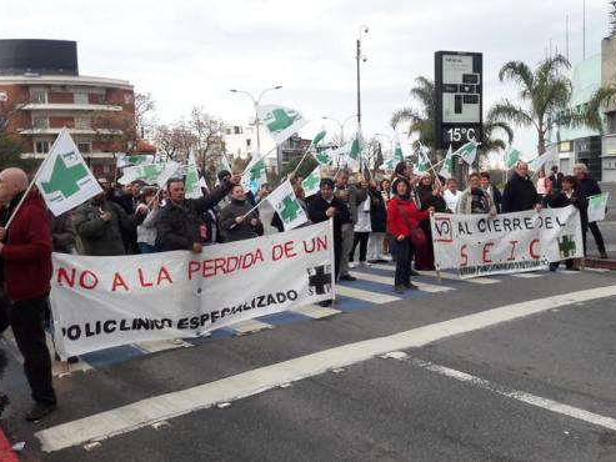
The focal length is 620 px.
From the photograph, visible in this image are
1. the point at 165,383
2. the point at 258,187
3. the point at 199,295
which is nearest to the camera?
the point at 165,383

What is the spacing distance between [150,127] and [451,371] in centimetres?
4971

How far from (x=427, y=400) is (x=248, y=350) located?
7.51 ft

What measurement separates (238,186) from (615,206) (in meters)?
22.6

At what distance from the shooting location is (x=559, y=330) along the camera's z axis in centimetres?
690

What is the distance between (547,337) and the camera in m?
6.62

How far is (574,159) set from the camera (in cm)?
5993

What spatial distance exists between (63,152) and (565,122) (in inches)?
1135

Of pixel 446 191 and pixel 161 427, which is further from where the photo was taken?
pixel 446 191

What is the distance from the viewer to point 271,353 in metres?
6.45

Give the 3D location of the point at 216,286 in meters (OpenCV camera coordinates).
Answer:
(-1.08, 0.66, 7.38)

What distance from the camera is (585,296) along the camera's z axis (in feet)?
28.4

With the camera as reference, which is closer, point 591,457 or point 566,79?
point 591,457

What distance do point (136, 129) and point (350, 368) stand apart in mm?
50337

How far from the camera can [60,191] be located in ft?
17.8

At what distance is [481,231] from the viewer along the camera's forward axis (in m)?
10.6

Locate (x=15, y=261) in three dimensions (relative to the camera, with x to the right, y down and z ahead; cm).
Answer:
(-222, 23, 472)

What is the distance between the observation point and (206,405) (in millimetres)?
5080

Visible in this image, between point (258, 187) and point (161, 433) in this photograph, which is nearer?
point (161, 433)

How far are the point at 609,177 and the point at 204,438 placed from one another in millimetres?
52336

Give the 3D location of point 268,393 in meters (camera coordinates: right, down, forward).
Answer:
(-0.34, 1.38, 5.28)

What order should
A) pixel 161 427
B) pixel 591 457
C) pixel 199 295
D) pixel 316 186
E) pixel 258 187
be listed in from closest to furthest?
pixel 591 457
pixel 161 427
pixel 199 295
pixel 316 186
pixel 258 187

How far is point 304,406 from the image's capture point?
495 centimetres
